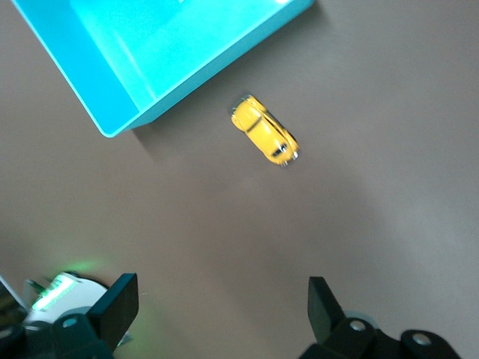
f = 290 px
the teal bin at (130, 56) lateral offset from jaws (cm; count right as positive): -16.2
the yellow beetle car left-right relation to gripper: right
the teal bin approach-axis distance ahead of gripper (cm): 30.1
the yellow beetle car distance along gripper axis (cm): 25.7
